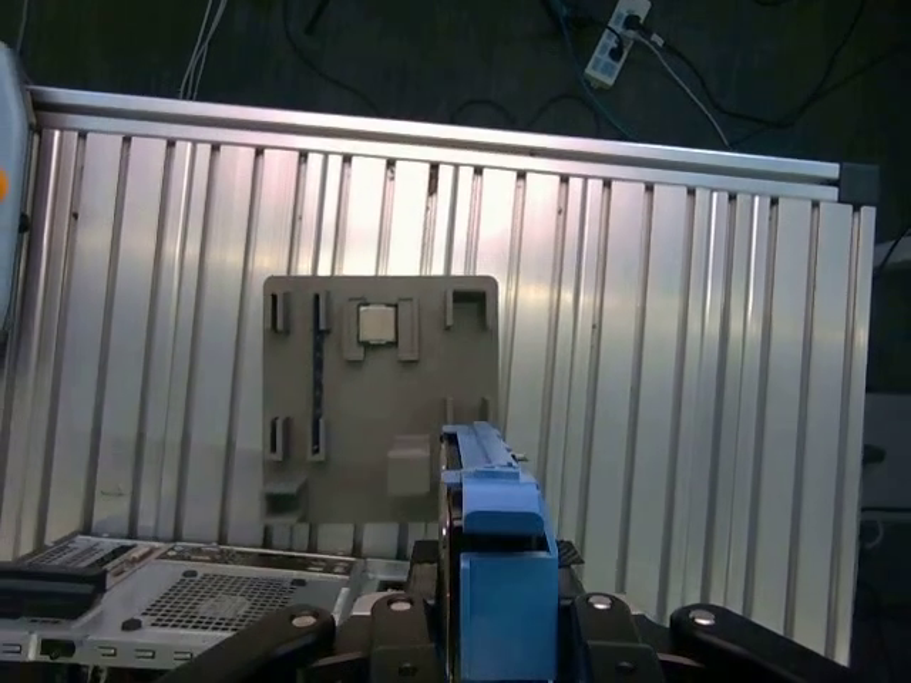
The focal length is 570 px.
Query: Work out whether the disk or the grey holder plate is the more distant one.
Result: the grey holder plate
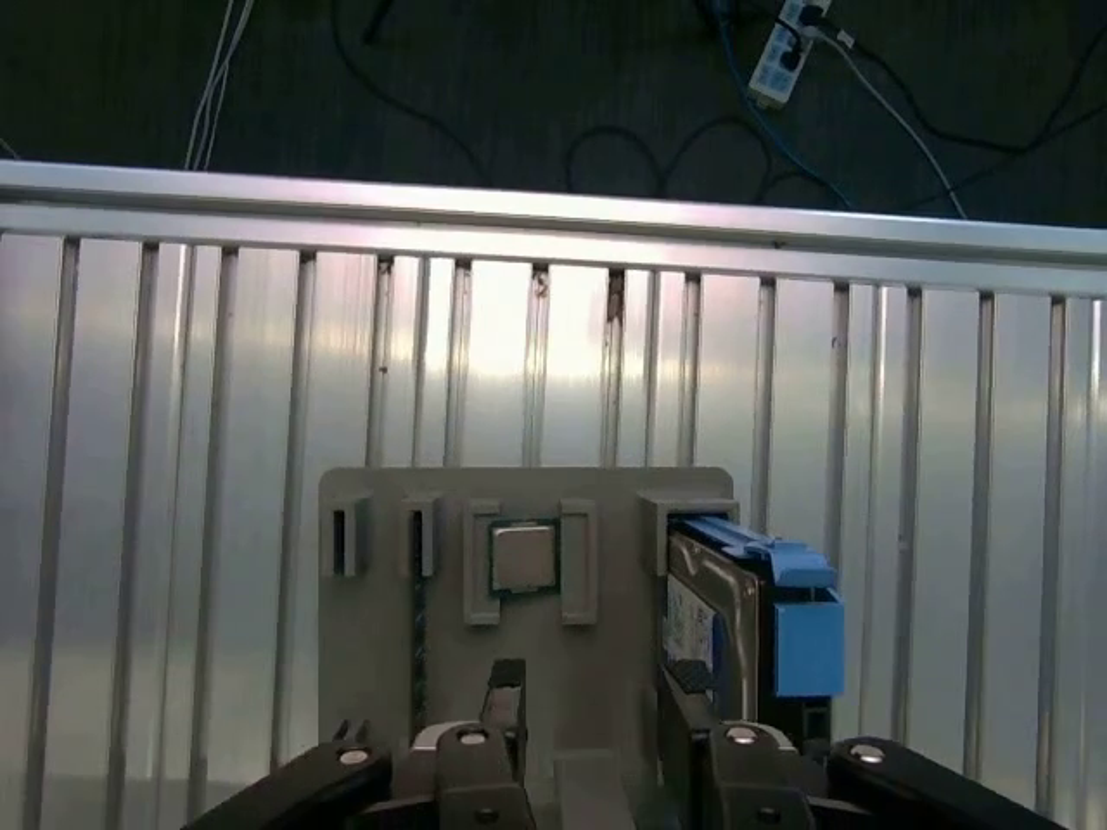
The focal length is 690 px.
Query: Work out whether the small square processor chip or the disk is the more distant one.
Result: the small square processor chip
